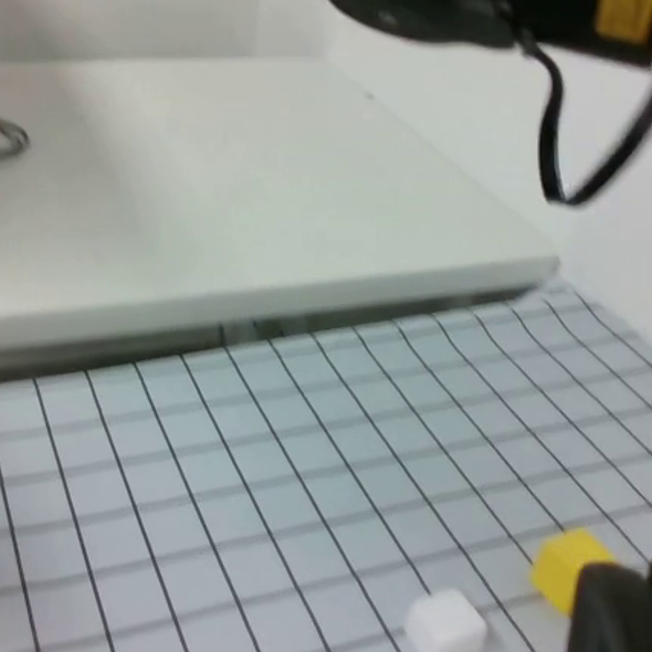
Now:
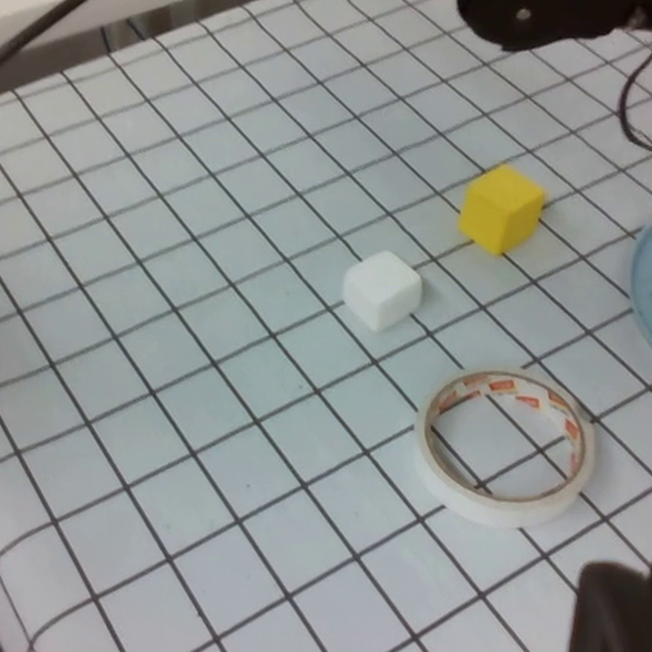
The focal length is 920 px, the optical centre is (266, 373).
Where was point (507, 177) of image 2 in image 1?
[584, 540]
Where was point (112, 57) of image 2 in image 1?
[227, 350]
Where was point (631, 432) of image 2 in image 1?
out of view
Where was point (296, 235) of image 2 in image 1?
[369, 552]
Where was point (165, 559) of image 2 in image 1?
out of view
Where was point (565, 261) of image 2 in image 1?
hidden
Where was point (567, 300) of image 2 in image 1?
out of view
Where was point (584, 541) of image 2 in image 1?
out of view
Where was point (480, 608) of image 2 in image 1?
out of view
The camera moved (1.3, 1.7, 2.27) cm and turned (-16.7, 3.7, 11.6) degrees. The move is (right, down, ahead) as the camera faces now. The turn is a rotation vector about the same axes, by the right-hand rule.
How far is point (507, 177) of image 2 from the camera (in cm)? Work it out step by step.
Match in image 1: (584, 540)
Lens distortion: small
With the camera's turn undone = (584, 540) rotated by (16.7, -3.7, -11.6) degrees = (518, 211)
Disparity in y = 211 - 177 = 34 px
Pixels from centre = 211 - 373 = -162 px
Depth = (focal length * move down - pixels from centre * move ahead) / disparity = (920 * 1.7 - (-162) * 2.27) / 34 = (1564 - (-367.74)) / 34 = 1931.74 / 34 = 56.8 cm
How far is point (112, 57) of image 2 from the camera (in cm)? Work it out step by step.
Match in image 1: (227, 350)
Lens distortion: small
With the camera's turn undone = (227, 350) rotated by (16.7, -3.7, -11.6) degrees = (131, 88)
Disparity in y = 88 - 57 = 31 px
Pixels from centre = 88 - 373 = -285 px
Depth = (focal length * move down - pixels from centre * move ahead) / disparity = (920 * 1.7 - (-285) * 2.27) / 31 = (1564 - (-646.95)) / 31 = 2210.95 / 31 = 71.3 cm
